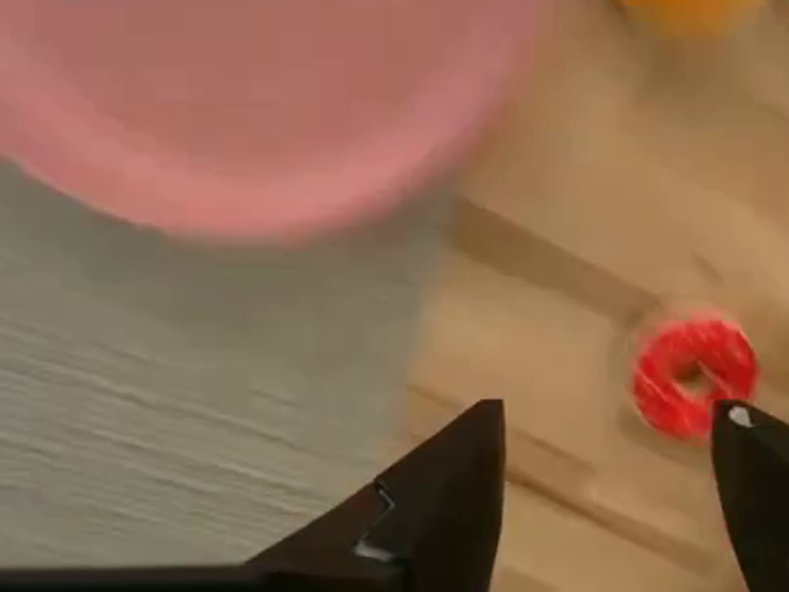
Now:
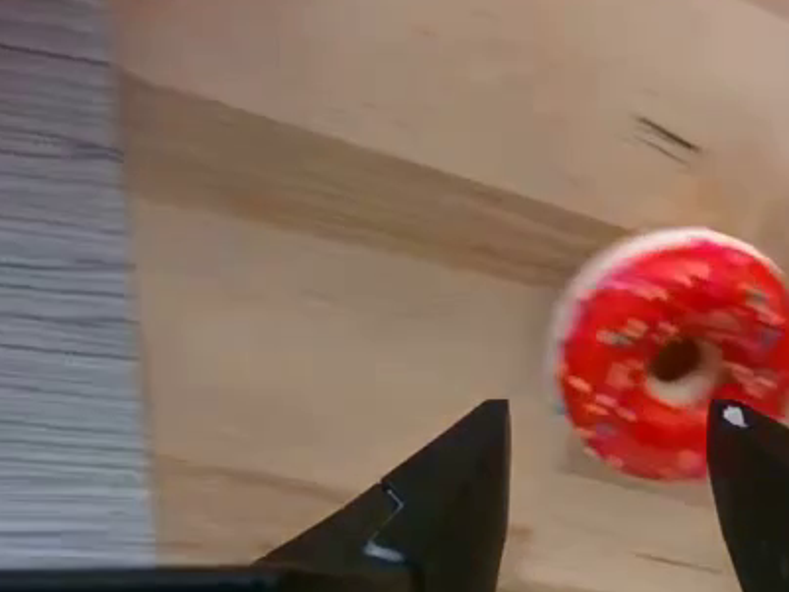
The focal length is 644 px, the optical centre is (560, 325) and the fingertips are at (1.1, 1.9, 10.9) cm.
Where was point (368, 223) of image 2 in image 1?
[551, 279]
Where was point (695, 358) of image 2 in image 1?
[699, 374]
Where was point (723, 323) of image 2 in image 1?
[716, 359]
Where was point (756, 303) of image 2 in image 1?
[734, 352]
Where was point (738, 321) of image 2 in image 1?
[724, 359]
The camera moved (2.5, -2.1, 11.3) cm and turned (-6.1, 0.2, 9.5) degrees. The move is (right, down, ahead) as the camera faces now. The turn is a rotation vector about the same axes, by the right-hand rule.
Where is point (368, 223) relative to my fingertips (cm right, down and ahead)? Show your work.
Same point in image 1: (551, 279)
Lens distortion: small
Corrected for the turn = (551, 279) rotated by (6.1, -0.2, -9.5) degrees = (535, 212)
Disparity in x = 535 - 368 = 167 px
Pixels from centre = 535 - 560 = -25 px
Depth = (focal length * move right - pixels from centre * move ahead) / disparity = (644 * 2.5 - (-25) * 11.3) / 167 = (1610 - (-282.5)) / 167 = 1892.5 / 167 = 11.3 cm
Right of the camera = (x - centre x) * depth / focal length = (368 - 560) * 11.3 / 644 = -3.4 cm
Down from the camera = (y - centre y) * depth / focal length = (223 - 325) * 11.3 / 644 = -1.8 cm
From the fingertips = (right, down, depth) - fingertips = (-3.4, -1.8, 11.3) - (1.1, 1.9, 10.9) = (-4.5, -3.7, 0.4) cm
Is that point where the fingertips would close? no
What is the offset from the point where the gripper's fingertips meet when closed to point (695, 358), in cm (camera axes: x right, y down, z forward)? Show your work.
Same point in image 1: (699, 374)
Lens distortion: small
Corrected for the turn = (699, 374) rotated by (6.1, -0.2, -9.5) degrees = (697, 282)
Disparity in y = 282 - 358 = -76 px
Pixels from centre = 282 - 325 = -43 px
Depth = (focal length * move down - pixels from centre * move ahead) / disparity = (644 * (-2.1) - (-43) * 11.3) / (-76) = (-1352.4 - (-485.9)) / (-76) = -866.5 / (-76) = 11.4 cm
Right of the camera = (x - centre x) * depth / focal length = (695 - 560) * 11.4 / 644 = 2.4 cm
Down from the camera = (y - centre y) * depth / focal length = (358 - 325) * 11.4 / 644 = 0.6 cm
From the fingertips = (right, down, depth) - fingertips = (2.4, 0.6, 11.4) - (1.1, 1.9, 10.9) = (1.3, -1.3, 0.5) cm
Is that point where the fingertips would close? maybe
